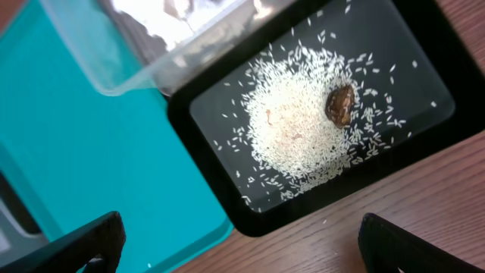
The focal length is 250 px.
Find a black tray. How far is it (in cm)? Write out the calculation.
Pixel: (443, 124)
Edges: (195, 160), (454, 34)
Apparent size = √((454 − 195)² + (160 − 34)²) = 288 px
Physical size ≈ 27.2 cm
Distance = focal length × physical size / apparent size = 250 × 27.2 / 288 = 23.6 cm
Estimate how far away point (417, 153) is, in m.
0.235
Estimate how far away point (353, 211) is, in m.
0.283
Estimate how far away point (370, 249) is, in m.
0.087
